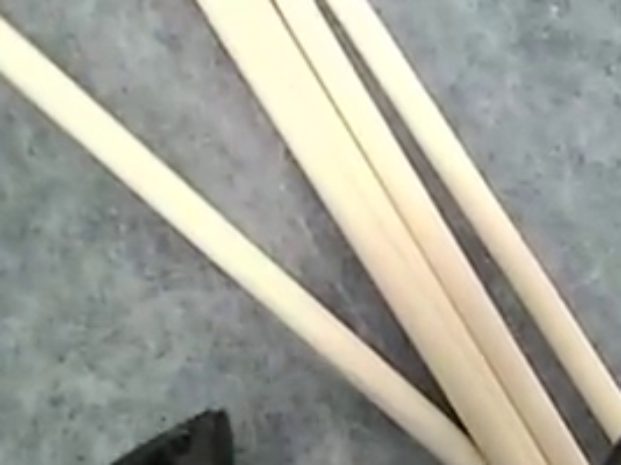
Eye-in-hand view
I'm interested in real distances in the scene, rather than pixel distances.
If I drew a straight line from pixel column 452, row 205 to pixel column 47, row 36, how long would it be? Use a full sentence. As the crow flies, pixel column 452, row 205 to pixel column 47, row 36 is 6.7 cm.
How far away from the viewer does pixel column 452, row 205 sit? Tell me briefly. The depth at pixel column 452, row 205 is 16.9 cm.
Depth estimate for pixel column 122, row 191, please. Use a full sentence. Looking through the camera, pixel column 122, row 191 is about 15.3 cm away.
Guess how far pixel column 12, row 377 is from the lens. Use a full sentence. In camera coordinates, pixel column 12, row 377 has a depth of 14.2 cm.
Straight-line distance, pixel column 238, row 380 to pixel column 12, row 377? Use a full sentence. The distance from pixel column 238, row 380 to pixel column 12, row 377 is 3.2 cm.
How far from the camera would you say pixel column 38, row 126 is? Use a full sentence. The camera sees pixel column 38, row 126 at a depth of 15.2 cm.
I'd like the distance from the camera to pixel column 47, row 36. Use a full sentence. Pixel column 47, row 36 has a depth from the camera of 15.5 cm.
